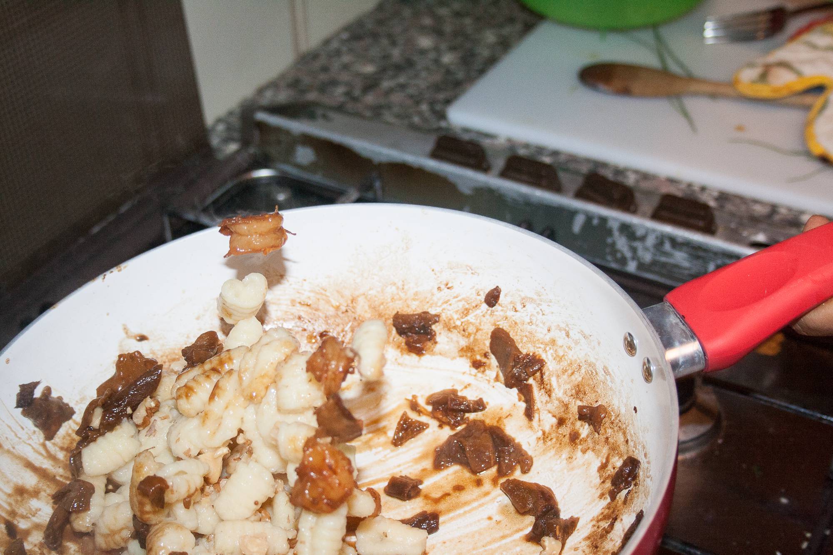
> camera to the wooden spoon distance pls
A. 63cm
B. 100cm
B
